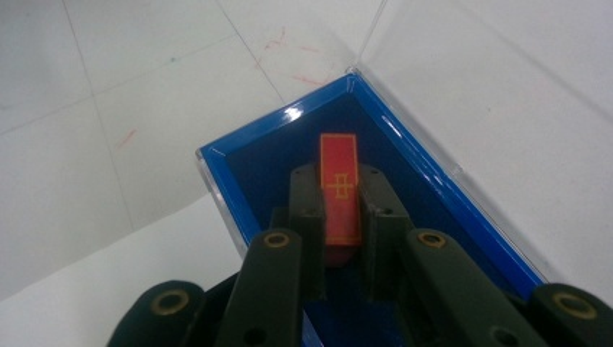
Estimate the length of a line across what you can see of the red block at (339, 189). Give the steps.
Real span ≈ 4.0 cm
Edge pixels: (337, 133), (342, 263)
Span in the image = √((342 - 337)² + (263 - 133)²) = 130 px
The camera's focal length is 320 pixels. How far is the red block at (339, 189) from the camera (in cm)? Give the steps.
Distance from the camera = focal length · real span / span in the image = 320 · 4.0 / 130 = 9.8 cm
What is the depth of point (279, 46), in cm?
18.6
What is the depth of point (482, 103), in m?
0.160
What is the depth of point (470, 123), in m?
0.155
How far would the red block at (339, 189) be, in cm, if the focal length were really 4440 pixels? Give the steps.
Distance from the camera = focal length · real span / span in the image = 4440 · 4.0 / 130 = 136.6 cm
